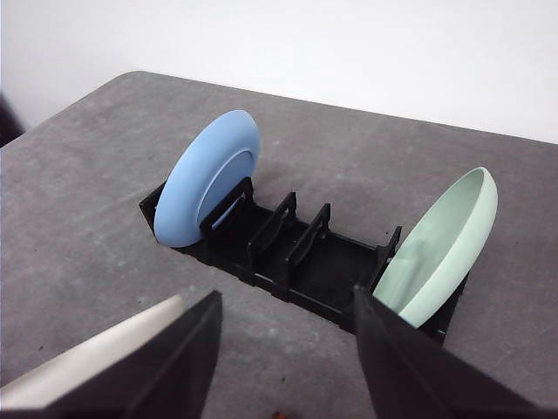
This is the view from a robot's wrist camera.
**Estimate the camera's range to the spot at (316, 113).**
approx. 78.4 cm

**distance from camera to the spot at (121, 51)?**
approx. 99.8 cm

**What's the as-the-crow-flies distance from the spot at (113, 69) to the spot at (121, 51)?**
approx. 8.1 cm

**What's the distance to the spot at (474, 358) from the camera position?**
approx. 41.2 cm

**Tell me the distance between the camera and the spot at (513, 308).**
approx. 44.7 cm

